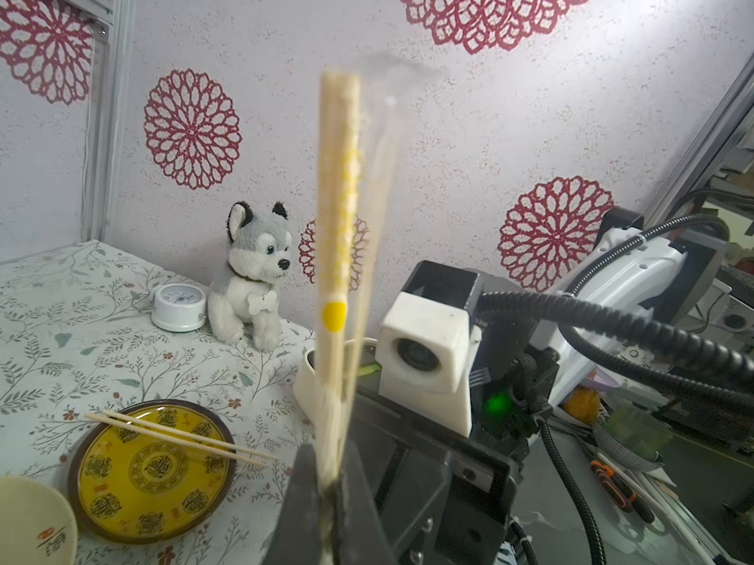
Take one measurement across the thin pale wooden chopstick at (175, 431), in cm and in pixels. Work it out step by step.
Actual size ~ 20.4 cm
Opposite edges: (101, 411), (276, 458)
Size in the image = sqrt((276 - 101)**2 + (458 - 411)**2) = 181 px
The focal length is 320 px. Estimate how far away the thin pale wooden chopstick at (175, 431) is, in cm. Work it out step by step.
Depth = focal length * actual size / size in the image = 320 * 20.4 / 181 = 36.1 cm
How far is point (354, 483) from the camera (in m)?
0.073
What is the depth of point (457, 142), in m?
0.579
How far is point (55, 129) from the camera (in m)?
0.579
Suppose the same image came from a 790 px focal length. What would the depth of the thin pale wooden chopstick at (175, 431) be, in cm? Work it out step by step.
Depth = focal length * actual size / size in the image = 790 * 20.4 / 181 = 89.0 cm
